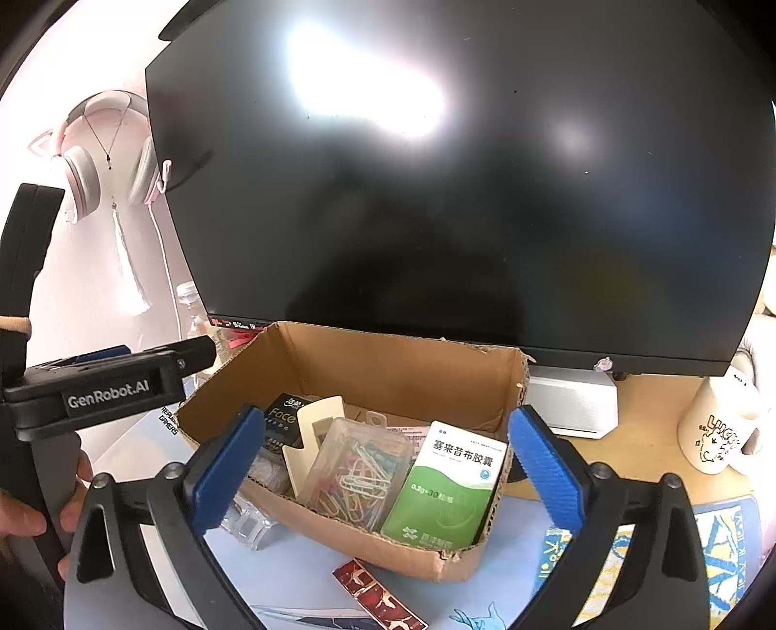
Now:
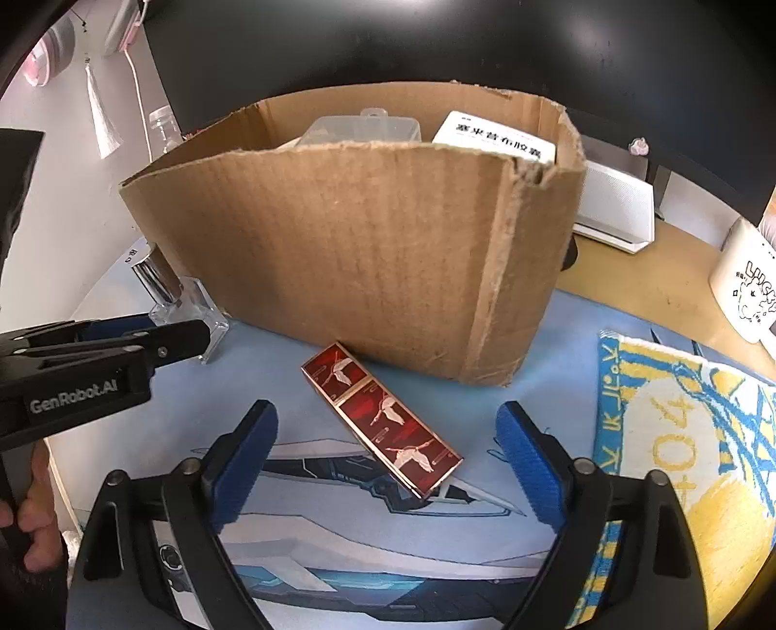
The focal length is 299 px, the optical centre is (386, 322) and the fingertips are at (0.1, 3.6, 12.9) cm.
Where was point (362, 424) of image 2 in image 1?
[370, 607]
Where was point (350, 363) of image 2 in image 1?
[363, 572]
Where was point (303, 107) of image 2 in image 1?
[319, 341]
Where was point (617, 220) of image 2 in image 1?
[583, 421]
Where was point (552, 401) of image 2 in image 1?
[499, 586]
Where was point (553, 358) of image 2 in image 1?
[504, 556]
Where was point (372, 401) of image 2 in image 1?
[376, 595]
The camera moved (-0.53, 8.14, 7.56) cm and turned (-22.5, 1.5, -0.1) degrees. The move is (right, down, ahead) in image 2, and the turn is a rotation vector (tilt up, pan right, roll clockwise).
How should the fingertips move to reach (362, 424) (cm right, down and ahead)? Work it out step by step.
Match in image 1: (370, 607)
Lens distortion: too large to triangulate
Depth by eye ≈ 10.7 cm
Right of the camera ≈ -0.9 cm
Down from the camera ≈ 3.8 cm
Offset = (right, down, depth) − fingertips = (-0.9, 3.8, 10.7) − (0.1, 3.6, 12.9) = (-1.0, 0.2, -2.2) cm
Between the fingers? yes
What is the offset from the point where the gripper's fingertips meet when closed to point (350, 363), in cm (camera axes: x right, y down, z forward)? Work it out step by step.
Match in image 1: (363, 572)
Lens distortion: too large to triangulate
Depth by eye ≈ 12.4 cm
Right of the camera = (x − centre x) × depth ÷ focal length = (350 − 386) × 12.4 ÷ 299 = -1.5 cm
Down from the camera = (y − centre y) × depth ÷ focal length = (363 − 322) × 12.4 ÷ 299 = 1.7 cm
Offset = (right, down, depth) − fingertips = (-1.5, 1.7, 12.4) − (0.1, 3.6, 12.9) = (-1.6, -1.9, -0.5) cm
Between the fingers? no
